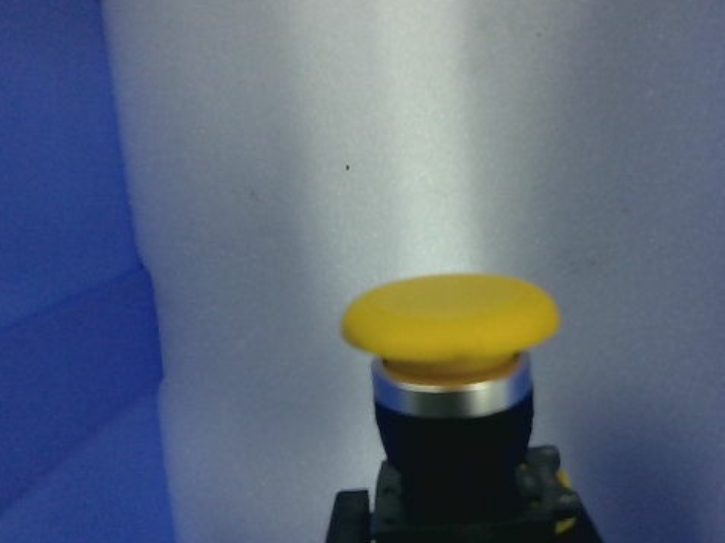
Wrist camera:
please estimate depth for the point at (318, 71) About 19.3 cm.
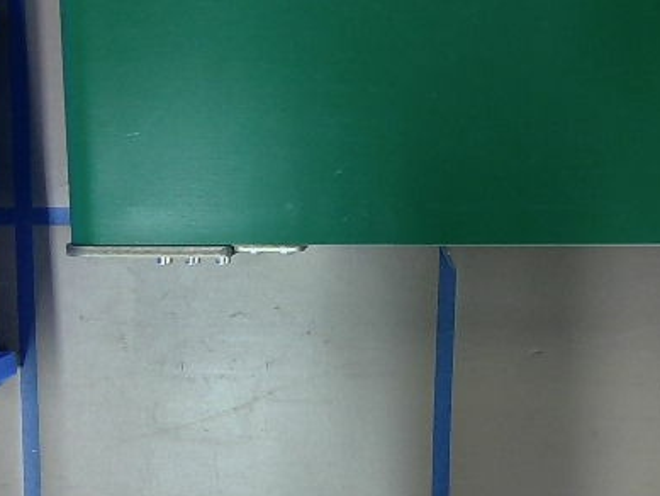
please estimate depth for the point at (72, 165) About 37.7 cm.
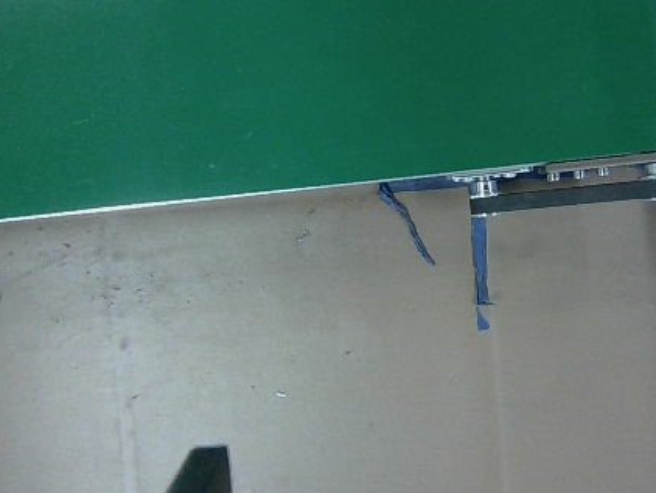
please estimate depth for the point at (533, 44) About 39.8 cm.
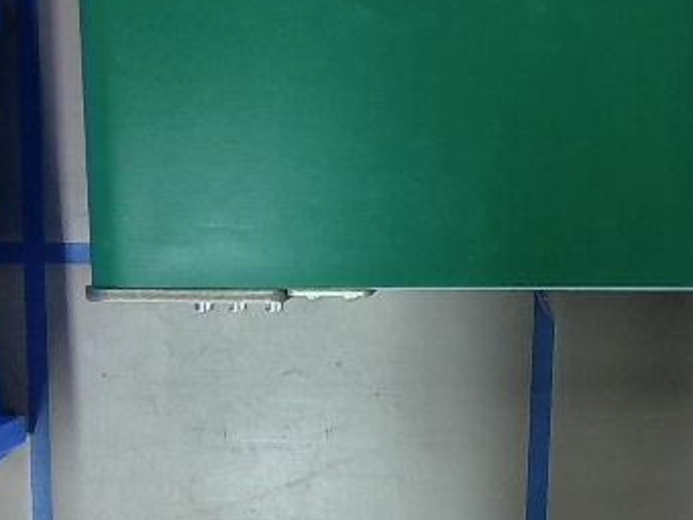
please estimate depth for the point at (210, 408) About 45.7 cm.
